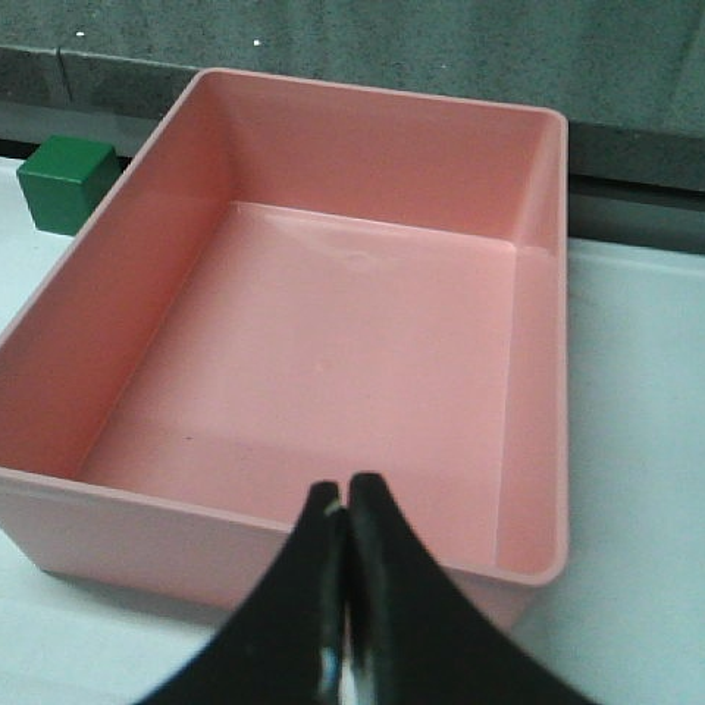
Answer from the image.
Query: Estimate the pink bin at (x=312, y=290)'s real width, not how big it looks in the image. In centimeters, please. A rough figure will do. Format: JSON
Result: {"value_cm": 24}
